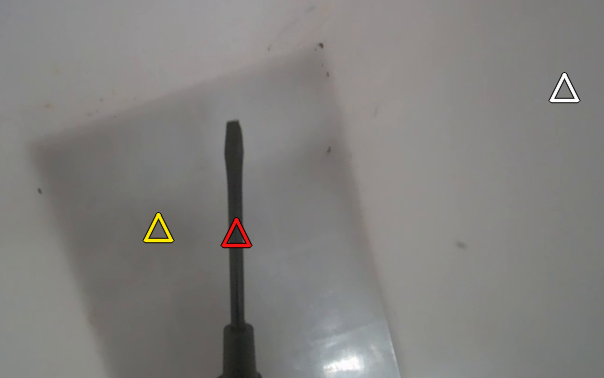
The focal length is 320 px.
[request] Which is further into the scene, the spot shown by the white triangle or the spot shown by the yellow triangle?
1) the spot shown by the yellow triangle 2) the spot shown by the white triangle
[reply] 2) the spot shown by the white triangle
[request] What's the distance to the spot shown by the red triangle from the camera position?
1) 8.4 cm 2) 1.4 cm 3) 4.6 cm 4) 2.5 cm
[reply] 1) 8.4 cm
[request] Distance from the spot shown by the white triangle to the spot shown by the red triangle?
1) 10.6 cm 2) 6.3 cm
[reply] 1) 10.6 cm
